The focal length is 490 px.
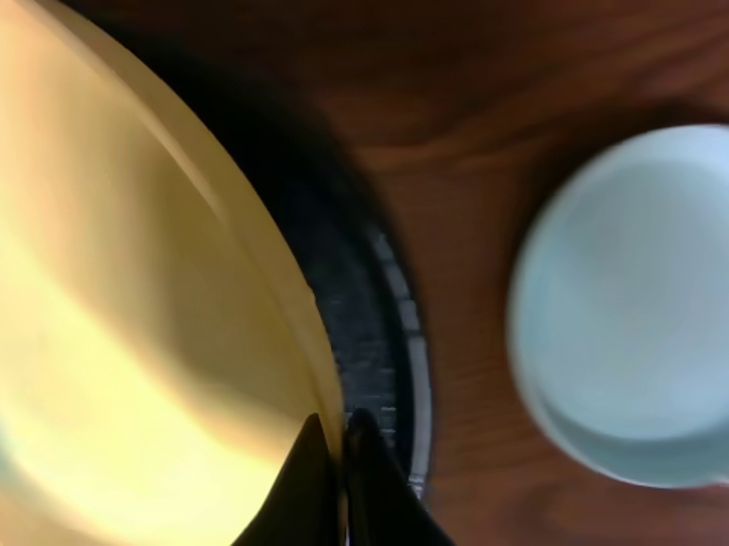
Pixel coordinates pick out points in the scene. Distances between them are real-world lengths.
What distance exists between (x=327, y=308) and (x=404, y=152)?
0.283 ft

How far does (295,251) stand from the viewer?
0.774 ft

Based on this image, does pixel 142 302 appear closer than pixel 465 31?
Yes

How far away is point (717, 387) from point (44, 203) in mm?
342

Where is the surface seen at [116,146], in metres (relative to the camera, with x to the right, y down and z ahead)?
(-0.060, -0.030, 0.114)

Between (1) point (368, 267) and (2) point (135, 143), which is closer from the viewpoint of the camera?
(2) point (135, 143)

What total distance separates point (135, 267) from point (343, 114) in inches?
5.80

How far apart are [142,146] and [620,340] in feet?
0.864

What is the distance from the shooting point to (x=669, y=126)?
27.7 centimetres

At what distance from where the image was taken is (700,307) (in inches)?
11.35

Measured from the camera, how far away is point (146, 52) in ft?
0.704

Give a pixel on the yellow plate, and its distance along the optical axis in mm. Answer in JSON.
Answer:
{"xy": [43, 304], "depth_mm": 127}

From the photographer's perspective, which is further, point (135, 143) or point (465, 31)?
point (465, 31)

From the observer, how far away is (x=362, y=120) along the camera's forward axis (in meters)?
0.240

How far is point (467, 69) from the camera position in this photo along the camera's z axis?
24.9 cm

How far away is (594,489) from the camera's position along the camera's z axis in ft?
0.963

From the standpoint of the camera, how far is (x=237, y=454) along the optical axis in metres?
0.124

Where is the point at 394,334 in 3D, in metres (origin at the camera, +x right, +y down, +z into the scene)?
(0.014, 0.030, 0.246)
